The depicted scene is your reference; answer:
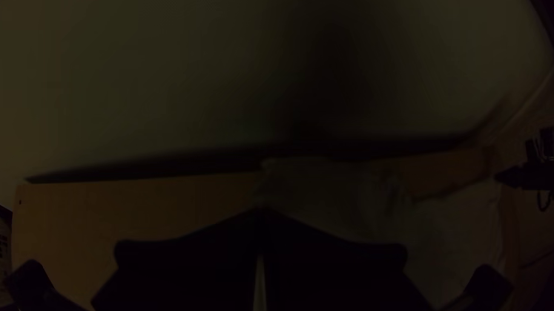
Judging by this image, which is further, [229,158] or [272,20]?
[229,158]

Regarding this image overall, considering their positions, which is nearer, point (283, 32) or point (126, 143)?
point (283, 32)

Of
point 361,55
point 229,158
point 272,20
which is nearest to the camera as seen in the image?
point 272,20

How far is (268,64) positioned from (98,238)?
0.238 meters

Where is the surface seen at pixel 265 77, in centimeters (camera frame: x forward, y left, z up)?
(16.7, 0.9, 6.5)

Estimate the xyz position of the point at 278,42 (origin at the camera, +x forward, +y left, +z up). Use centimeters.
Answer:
(14.3, -0.2, 8.6)

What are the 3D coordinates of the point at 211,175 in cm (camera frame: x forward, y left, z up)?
(20.7, 6.7, -2.0)

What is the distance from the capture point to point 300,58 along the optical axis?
0.159 metres

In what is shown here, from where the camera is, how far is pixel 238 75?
0.524 ft

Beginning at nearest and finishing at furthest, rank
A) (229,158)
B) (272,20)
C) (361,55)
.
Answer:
(272,20)
(361,55)
(229,158)

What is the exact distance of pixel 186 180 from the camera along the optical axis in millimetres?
199

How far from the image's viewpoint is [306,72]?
0.172 metres

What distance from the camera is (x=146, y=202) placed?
0.178 meters

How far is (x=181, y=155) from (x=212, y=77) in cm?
10.0

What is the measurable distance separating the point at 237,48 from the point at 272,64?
32mm

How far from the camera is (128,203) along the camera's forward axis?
0.172 m

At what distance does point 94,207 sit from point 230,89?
0.643 feet

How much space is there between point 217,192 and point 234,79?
108 mm

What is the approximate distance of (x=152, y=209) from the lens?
0.176 meters

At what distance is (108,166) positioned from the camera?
0.617 ft

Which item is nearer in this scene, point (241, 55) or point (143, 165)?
point (241, 55)

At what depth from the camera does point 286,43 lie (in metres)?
0.145
